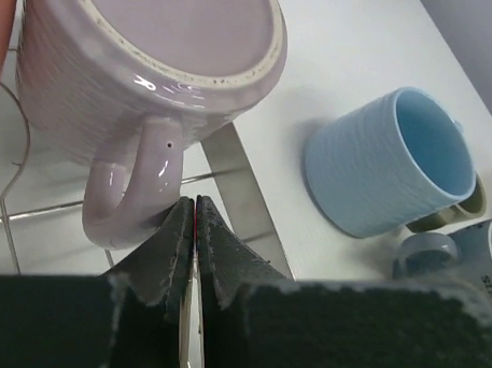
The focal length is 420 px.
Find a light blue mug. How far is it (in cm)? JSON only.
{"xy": [392, 164], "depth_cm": 28.5}
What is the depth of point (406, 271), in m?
0.331
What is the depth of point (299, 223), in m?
0.320
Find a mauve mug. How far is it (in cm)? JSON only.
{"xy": [152, 40], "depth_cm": 14.1}
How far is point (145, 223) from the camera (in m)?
0.135
